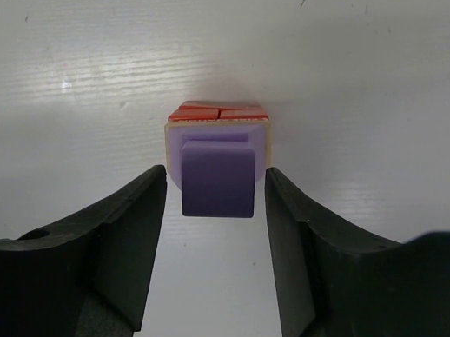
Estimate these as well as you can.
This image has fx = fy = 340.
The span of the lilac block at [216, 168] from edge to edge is 3.0 cm.
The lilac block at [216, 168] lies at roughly 14.2 cm from the camera.
